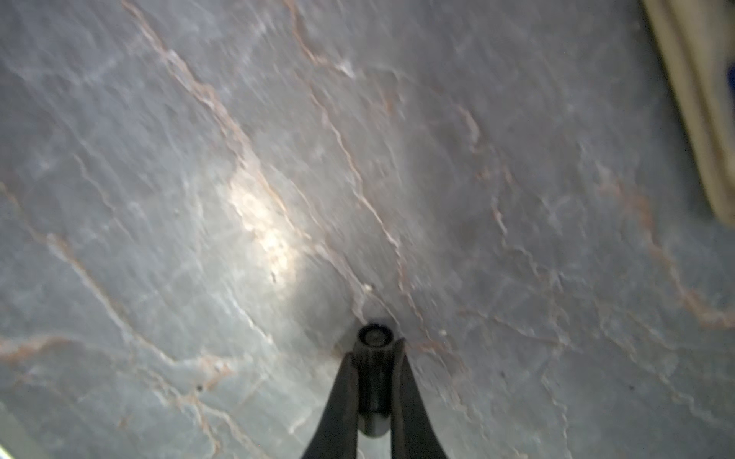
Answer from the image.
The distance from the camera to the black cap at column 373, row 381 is 0.085 meters.
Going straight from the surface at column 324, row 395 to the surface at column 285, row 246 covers 0.059 meters.
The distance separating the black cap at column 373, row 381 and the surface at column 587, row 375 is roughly 0.089 meters.
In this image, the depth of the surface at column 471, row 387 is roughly 0.104 meters.
